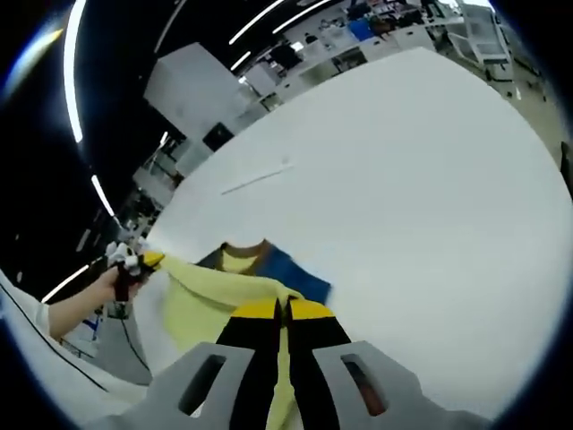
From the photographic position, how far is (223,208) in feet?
1.60

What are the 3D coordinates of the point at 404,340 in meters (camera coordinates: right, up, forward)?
(0.090, -0.093, 0.097)

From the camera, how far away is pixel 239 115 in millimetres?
2651

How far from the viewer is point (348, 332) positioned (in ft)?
0.43

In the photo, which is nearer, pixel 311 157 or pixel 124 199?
pixel 311 157

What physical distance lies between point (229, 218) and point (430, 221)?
383mm

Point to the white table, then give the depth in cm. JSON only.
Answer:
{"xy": [421, 179], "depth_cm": 16.5}

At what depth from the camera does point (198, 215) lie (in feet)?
2.02

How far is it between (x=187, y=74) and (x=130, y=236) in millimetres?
4822

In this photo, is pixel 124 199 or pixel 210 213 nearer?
pixel 210 213

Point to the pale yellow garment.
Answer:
[219,296]

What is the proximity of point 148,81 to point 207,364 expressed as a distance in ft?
13.08

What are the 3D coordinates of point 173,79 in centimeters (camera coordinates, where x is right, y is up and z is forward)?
(-178.3, 220.1, 208.6)

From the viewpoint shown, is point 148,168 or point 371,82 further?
point 148,168

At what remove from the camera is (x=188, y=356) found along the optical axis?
0.162 feet

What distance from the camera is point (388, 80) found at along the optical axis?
348 mm

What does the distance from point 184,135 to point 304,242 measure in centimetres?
393.5

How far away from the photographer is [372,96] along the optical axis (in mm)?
345

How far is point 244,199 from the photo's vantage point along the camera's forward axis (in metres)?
0.43
